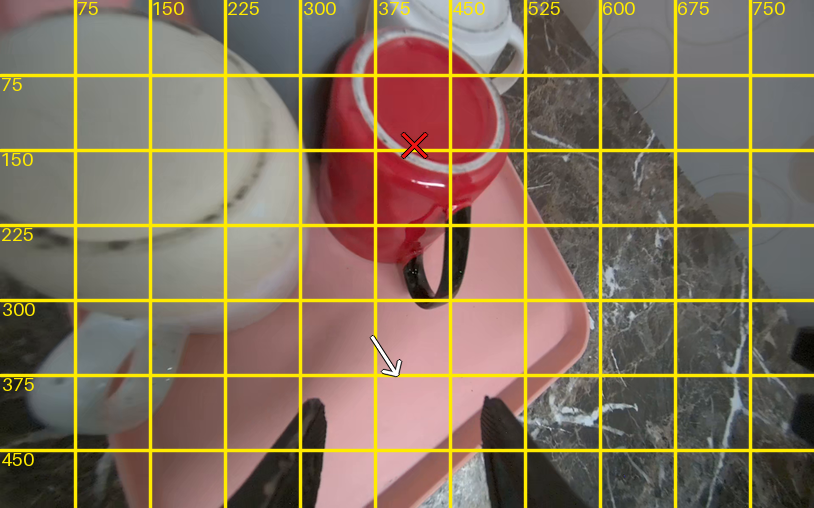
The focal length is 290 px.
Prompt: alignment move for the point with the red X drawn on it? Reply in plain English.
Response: Adjust 0.5 centimetres right and 7.3 centimetres up.

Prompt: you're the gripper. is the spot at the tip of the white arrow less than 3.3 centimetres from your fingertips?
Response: no

